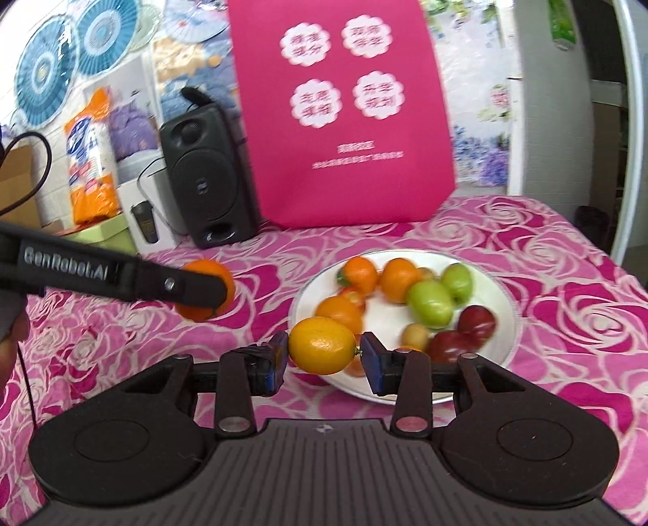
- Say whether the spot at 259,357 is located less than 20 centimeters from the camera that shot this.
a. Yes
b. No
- a
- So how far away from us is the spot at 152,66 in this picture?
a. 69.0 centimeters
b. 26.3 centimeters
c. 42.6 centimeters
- c
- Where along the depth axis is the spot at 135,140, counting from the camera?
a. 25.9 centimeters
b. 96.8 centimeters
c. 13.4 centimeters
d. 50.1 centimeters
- d
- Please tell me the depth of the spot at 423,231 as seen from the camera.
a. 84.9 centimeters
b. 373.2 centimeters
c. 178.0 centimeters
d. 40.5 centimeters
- d
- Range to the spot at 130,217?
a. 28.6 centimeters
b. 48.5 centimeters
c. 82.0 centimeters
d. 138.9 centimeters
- b
